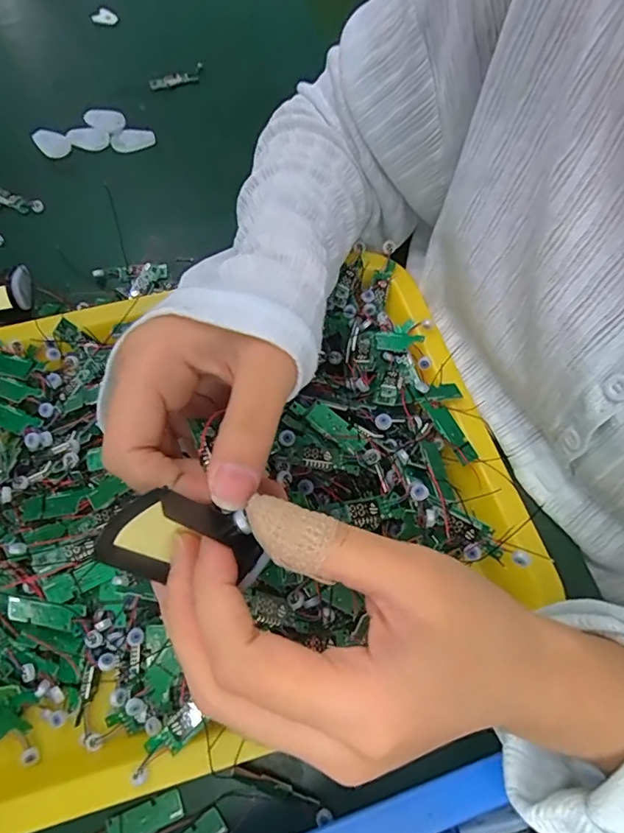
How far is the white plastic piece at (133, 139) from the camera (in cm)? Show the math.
Endpoints: (110, 146), (155, 134)
True span ≈ 3.8 cm
Apparent span = √((155 - 110)² + (146 - 134)²) = 47 px
Focal length ≈ 490 px
Distance = focal length × true span / apparent span = 490 × 3.8 / 47 = 39.6 cm
